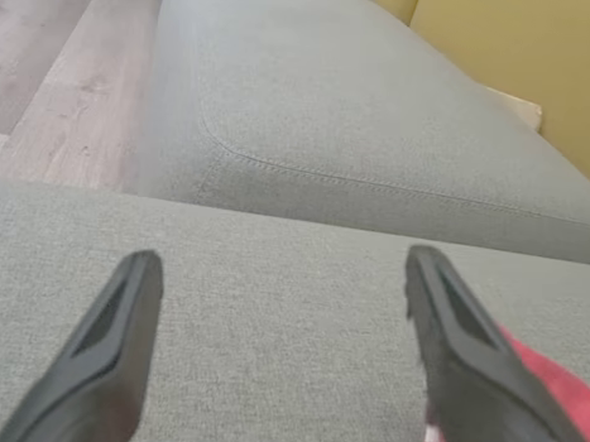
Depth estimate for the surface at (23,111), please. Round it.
50 in, roughly.
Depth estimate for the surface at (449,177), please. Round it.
27 in, roughly.
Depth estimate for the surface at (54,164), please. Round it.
44 in, roughly.
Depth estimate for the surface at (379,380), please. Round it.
12 in, roughly.
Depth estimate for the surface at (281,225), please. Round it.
17 in, roughly.
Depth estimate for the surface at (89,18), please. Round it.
77 in, roughly.
